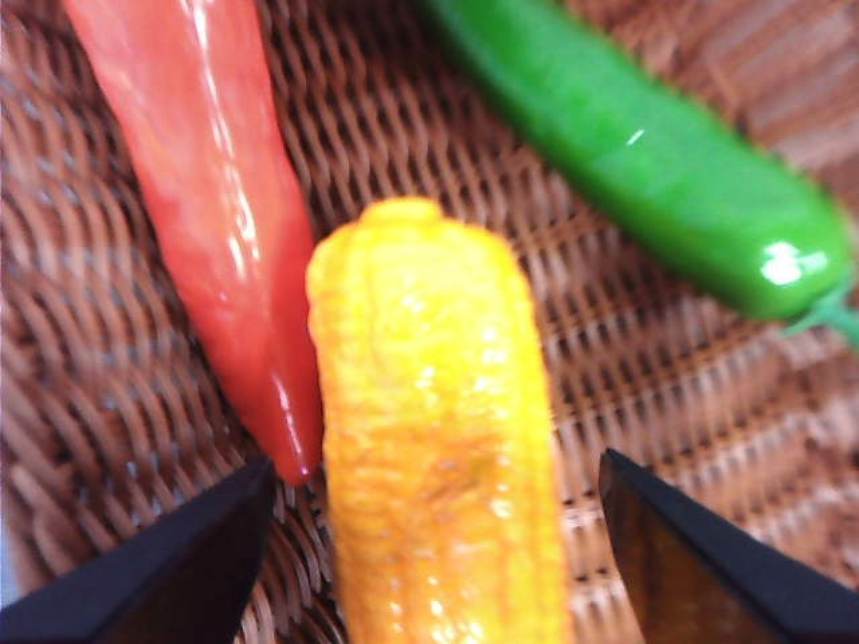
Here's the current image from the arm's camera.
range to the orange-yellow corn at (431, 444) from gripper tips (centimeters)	1.4
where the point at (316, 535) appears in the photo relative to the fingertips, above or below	below
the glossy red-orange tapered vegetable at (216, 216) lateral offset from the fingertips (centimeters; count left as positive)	4.9
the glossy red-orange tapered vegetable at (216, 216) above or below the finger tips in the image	above
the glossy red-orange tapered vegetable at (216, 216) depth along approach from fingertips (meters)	0.027
